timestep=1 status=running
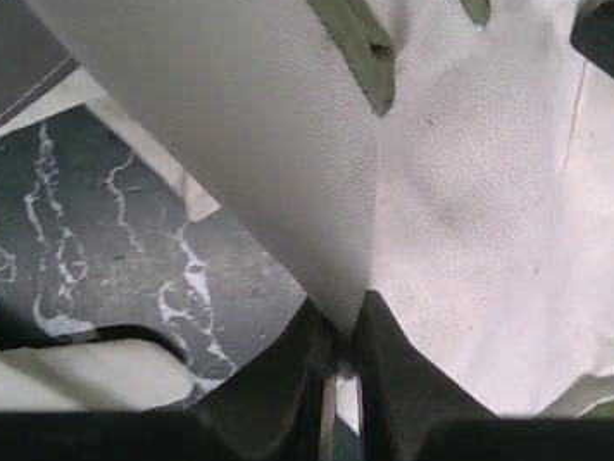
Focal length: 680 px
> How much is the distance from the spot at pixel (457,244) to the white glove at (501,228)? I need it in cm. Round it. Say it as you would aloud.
one centimetre
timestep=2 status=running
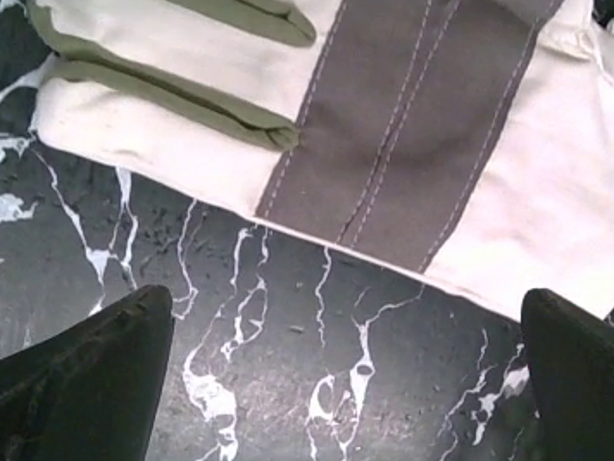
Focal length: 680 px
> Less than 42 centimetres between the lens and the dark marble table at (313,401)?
yes
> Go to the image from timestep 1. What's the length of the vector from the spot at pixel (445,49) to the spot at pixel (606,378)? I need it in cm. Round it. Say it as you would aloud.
fourteen centimetres
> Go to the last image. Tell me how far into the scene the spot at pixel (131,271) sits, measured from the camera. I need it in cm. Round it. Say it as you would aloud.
twenty-five centimetres
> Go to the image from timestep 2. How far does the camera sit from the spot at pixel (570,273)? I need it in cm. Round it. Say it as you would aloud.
twenty-nine centimetres
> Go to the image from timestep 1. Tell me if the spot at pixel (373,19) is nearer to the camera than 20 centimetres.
yes
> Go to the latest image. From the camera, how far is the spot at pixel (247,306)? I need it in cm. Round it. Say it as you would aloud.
twenty-six centimetres
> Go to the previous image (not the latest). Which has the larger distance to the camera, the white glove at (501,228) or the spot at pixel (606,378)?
the spot at pixel (606,378)
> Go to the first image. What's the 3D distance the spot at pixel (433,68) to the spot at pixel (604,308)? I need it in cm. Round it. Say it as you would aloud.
eleven centimetres
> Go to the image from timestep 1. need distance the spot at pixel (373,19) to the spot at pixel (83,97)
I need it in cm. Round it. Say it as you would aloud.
seventeen centimetres
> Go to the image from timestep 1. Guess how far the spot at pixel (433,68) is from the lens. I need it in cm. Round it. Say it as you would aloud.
fourteen centimetres
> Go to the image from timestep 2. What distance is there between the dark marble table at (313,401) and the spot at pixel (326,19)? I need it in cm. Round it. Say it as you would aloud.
fifteen centimetres
